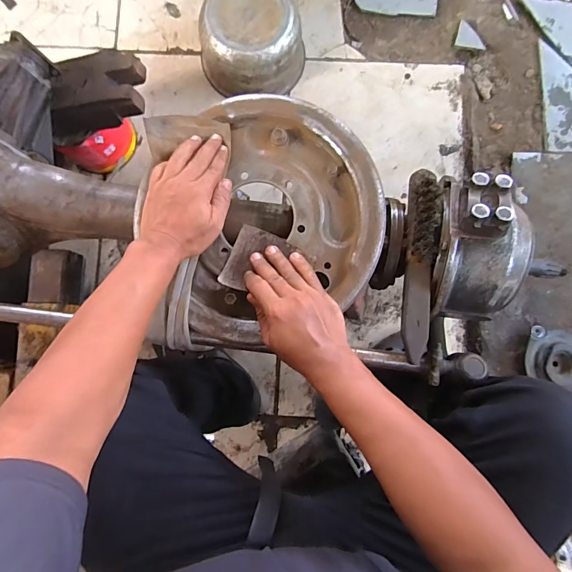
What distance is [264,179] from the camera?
46.9cm

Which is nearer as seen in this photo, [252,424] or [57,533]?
[57,533]

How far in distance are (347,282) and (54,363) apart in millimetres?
301

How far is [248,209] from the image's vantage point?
49.2 centimetres

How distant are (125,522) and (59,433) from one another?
14.5cm

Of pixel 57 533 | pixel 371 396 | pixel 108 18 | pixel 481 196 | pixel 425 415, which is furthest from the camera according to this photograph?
pixel 108 18

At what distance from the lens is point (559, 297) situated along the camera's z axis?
0.79 m

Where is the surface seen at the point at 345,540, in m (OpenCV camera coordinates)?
(0.065, 0.277, 0.409)

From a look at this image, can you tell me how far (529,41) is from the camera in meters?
0.85

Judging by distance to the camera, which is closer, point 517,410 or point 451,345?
point 517,410

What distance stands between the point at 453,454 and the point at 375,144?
705 mm

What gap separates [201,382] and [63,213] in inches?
12.20

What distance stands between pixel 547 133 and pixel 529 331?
0.44 meters

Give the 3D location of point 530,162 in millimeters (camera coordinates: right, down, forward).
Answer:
(530, -267, 817)

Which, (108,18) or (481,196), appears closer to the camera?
(481,196)

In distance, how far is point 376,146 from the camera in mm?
851

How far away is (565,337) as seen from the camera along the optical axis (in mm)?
754

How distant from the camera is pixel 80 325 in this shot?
32.9 cm

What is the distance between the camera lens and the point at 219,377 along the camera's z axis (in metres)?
0.65

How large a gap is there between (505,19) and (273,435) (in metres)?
1.06

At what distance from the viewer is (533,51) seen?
84.5 cm

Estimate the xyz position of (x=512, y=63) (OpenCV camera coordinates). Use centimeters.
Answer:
(51.2, -50.3, 85.3)

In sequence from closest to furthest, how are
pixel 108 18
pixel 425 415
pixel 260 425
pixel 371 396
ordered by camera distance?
1. pixel 371 396
2. pixel 425 415
3. pixel 260 425
4. pixel 108 18
